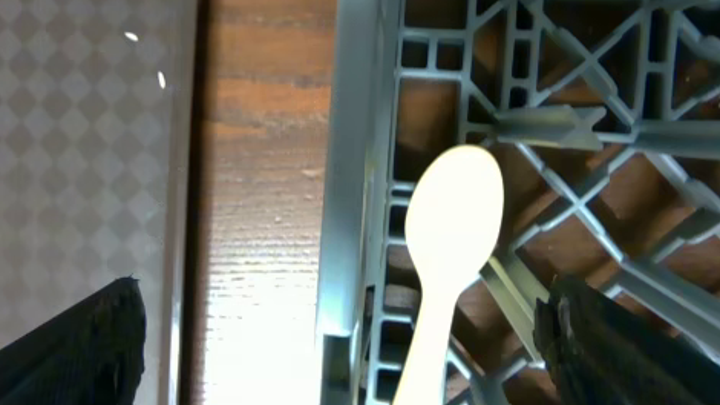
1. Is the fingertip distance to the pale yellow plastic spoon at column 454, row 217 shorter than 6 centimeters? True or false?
False
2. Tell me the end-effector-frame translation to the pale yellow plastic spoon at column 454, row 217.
Right: 4.1 centimeters, down: 2.6 centimeters, forward: 7.5 centimeters
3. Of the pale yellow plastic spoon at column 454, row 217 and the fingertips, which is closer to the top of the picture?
The pale yellow plastic spoon at column 454, row 217
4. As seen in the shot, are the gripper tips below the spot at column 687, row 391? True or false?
False
